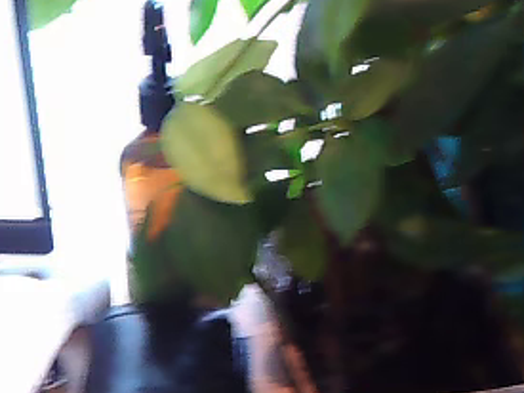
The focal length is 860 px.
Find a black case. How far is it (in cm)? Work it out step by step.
Location: (164, 390)
Edges: (84, 384), (246, 384)
Span in pixels = 246 - 84 = 162 px
Physical span: about 8.8 cm
Distance from the camera = focal length * physical span / span in pixels = 860 * 8.8 / 162 = 46.7 cm
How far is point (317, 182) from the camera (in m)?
0.35
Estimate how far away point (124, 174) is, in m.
0.49
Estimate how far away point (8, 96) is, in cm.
37.3
